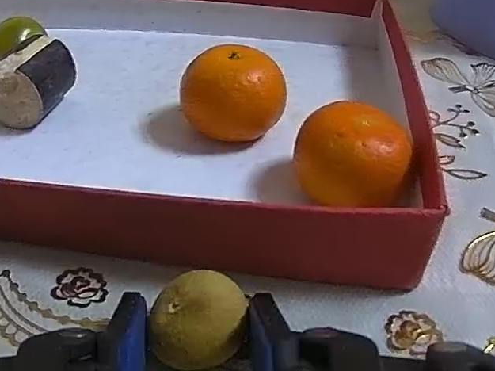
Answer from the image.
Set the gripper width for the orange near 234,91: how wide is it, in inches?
Approx. 1.7 inches
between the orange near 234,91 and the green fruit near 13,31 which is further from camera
The green fruit
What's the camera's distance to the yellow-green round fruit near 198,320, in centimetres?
Approx. 13.5 centimetres
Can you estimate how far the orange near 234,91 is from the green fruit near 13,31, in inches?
Approx. 5.0 inches
